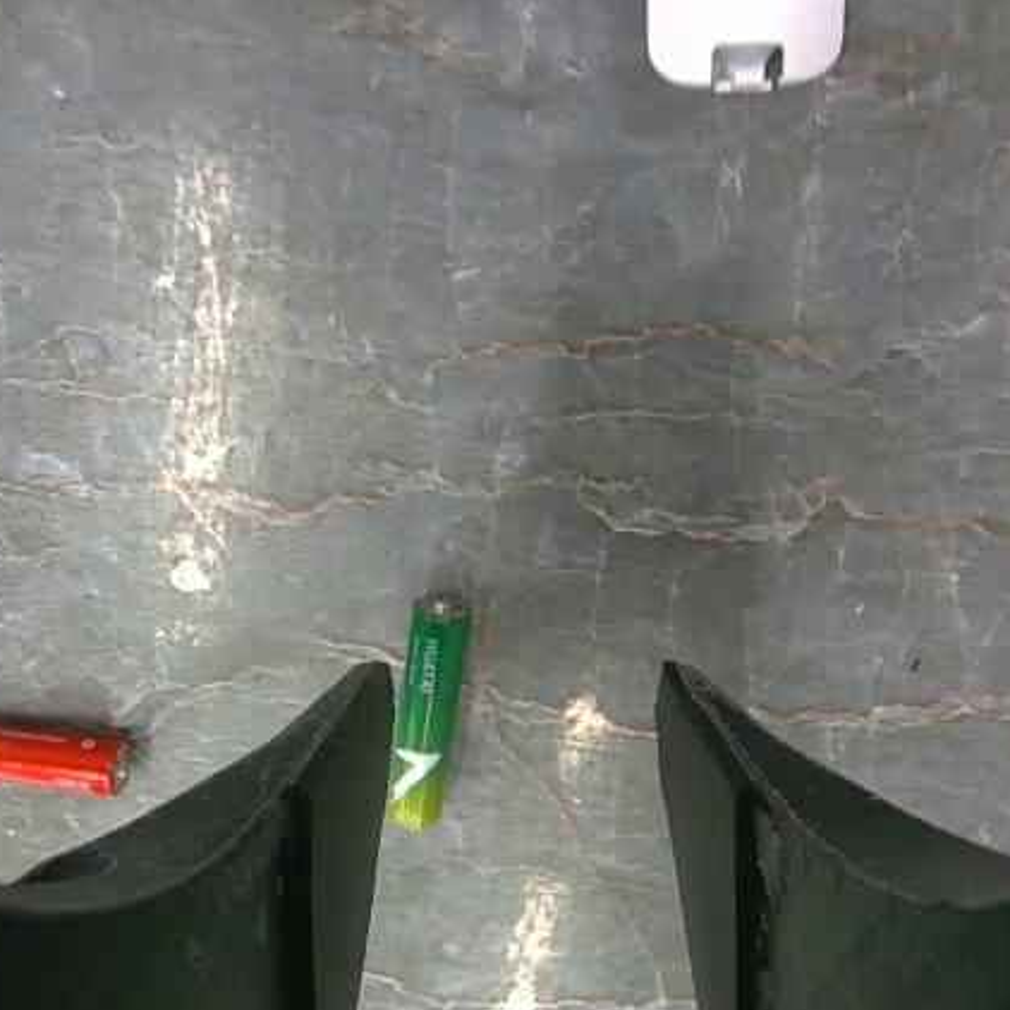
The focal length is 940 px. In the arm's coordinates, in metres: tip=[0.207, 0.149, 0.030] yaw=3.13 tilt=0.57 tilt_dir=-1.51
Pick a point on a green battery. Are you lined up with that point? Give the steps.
Green battery: at (439, 618)
Where the gripper would land: (525, 638)
Offset right in the image ≈ -0.014 m
Offset up in the image ≈ 0.008 m
Image right, in the arm's axes = (cos(yaw), sin(yaw)) = (cos(3.13), sin(3.13)) = (-1.000, 0.012)
Image up, in the arm's axes = (-sin(yaw), cos(yaw)) = (-0.012, -1.000)
Move = offset right * image right + offset up * image up = -0.014 * (-1.000, 0.012) + 0.008 * (-0.012, -1.000) = (0.014, -0.008) m
Goal = tip + move = (0.207, 0.149) + (0.014, -0.008) = (0.221, 0.141) m
Distance to move = sqrt(0.014^2 + (-0.008)^2) = 0.016 m
Lined up (within 0.02 m)? 0.016 < 0.02, so yes
